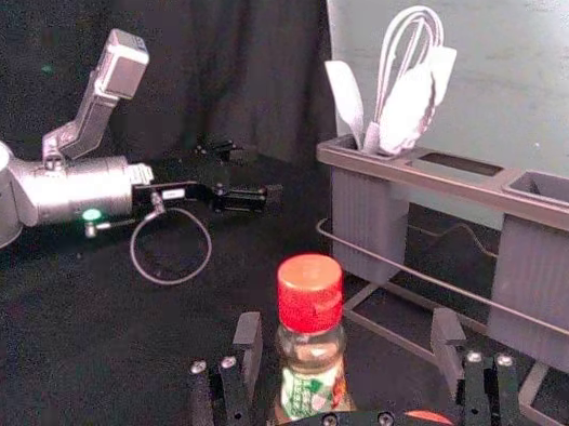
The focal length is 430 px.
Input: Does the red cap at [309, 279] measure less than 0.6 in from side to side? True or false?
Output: False
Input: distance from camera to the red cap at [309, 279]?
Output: 7 in
